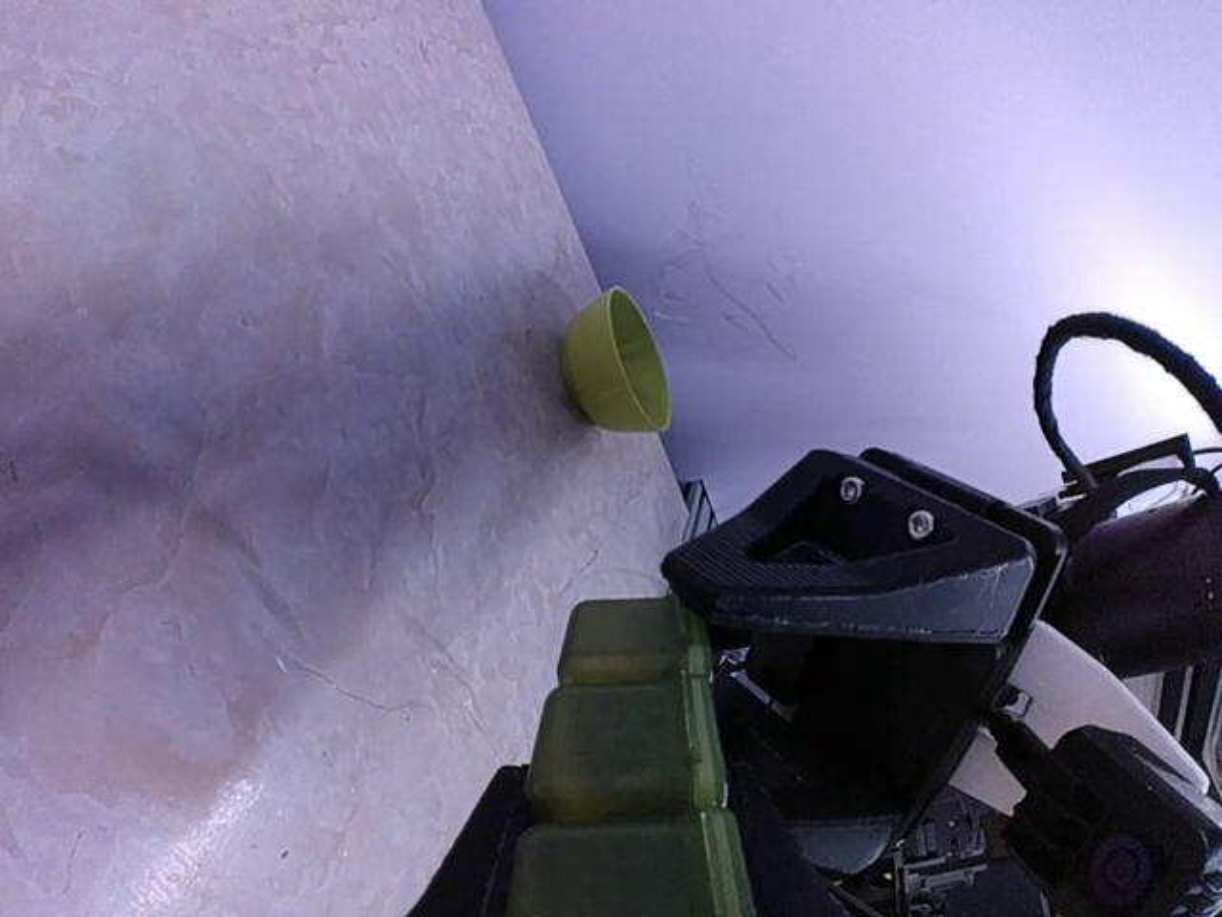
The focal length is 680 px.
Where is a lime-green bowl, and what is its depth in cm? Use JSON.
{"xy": [617, 383], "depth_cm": 45.6}
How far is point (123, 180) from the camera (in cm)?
17.2
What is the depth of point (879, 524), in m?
0.145
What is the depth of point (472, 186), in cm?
42.7
